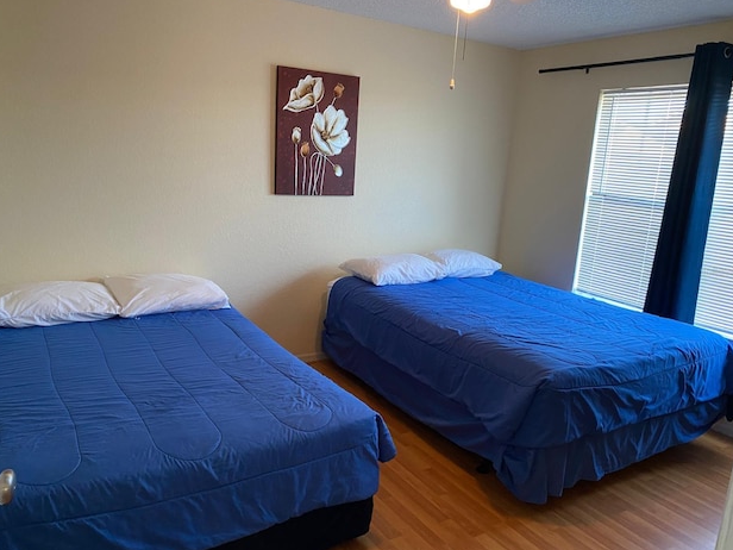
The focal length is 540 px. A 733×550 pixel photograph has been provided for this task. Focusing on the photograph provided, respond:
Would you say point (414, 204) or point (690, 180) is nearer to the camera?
point (690, 180)

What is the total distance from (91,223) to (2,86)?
2.57ft

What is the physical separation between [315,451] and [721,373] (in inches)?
91.2

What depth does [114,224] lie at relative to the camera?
10.2 feet

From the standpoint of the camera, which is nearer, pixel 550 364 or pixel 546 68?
pixel 550 364

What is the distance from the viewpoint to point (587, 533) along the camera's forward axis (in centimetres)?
231

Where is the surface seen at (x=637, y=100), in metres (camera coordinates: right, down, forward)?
(1.85, -1.19, 3.70)

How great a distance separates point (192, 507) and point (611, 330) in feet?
7.64

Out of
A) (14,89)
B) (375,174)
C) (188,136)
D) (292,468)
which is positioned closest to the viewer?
(292,468)

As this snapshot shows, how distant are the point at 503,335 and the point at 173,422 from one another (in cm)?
165

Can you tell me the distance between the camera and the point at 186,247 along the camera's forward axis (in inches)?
131

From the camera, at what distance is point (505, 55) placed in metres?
4.36

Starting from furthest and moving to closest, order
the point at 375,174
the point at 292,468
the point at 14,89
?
the point at 375,174
the point at 14,89
the point at 292,468

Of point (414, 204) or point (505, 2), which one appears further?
point (414, 204)

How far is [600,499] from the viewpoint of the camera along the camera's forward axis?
2.56 meters

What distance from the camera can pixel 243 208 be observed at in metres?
3.48

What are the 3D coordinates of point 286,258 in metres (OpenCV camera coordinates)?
(-0.55, -0.11, 3.71)

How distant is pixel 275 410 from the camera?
1.98 m

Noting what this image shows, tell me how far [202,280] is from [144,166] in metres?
0.74

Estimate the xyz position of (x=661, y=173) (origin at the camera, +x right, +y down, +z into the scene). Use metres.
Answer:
(1.95, -0.67, 3.59)

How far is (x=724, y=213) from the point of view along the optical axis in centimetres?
327

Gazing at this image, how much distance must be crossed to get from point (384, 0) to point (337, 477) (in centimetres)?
268

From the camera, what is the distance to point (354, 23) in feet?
11.8
